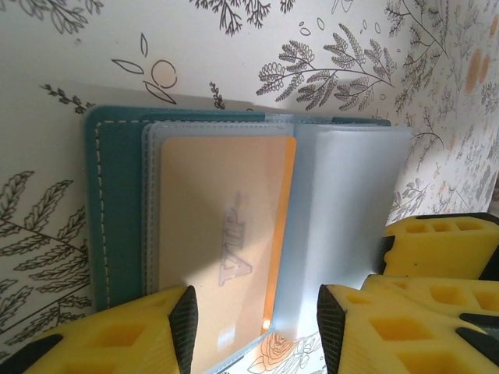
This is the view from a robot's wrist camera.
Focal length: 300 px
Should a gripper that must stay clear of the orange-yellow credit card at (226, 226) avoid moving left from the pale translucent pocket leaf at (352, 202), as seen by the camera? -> Yes
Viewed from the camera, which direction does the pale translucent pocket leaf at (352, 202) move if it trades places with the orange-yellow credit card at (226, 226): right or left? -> Left
